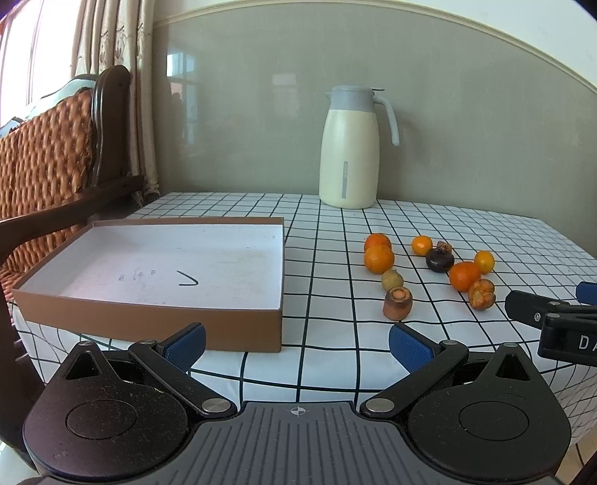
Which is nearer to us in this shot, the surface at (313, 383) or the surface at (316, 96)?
surface at (313, 383)

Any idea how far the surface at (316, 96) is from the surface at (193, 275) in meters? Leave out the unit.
0.539

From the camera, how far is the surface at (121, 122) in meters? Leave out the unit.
0.583

